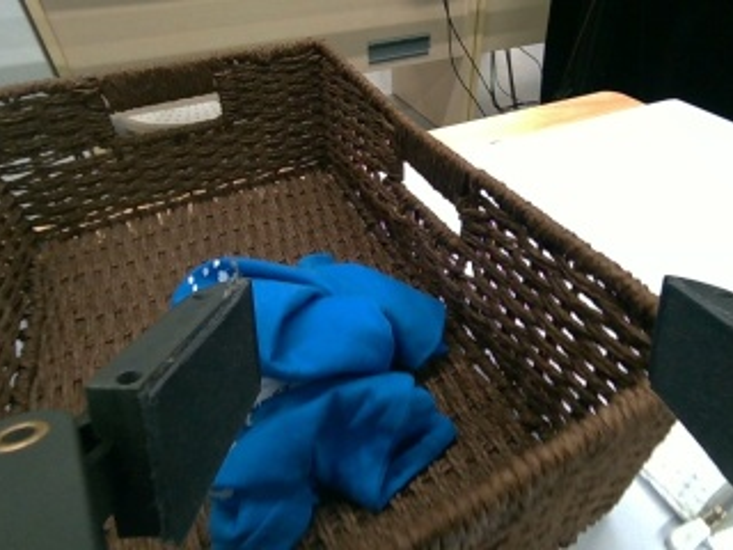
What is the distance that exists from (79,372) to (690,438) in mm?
354

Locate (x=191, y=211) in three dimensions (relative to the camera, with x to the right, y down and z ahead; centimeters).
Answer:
(-14.9, -5.4, 43.9)

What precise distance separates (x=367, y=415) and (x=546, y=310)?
0.323 feet

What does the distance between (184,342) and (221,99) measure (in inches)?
14.93

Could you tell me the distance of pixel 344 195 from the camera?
44.7 centimetres

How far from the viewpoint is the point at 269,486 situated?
20.3 centimetres

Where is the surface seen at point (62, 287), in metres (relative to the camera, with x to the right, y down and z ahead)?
(-0.216, 0.009, 0.371)

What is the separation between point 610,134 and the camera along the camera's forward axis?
0.530 metres

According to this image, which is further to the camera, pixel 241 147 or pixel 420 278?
pixel 241 147

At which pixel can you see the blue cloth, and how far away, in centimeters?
(330, 379), 21.7 centimeters

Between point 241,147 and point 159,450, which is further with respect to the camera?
point 241,147

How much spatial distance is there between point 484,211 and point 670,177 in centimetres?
30.6

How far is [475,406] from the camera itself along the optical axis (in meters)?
0.276

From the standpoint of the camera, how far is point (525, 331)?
0.826 ft

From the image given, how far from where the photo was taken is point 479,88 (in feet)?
5.829

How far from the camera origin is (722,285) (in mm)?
342

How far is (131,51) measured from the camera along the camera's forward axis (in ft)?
4.235
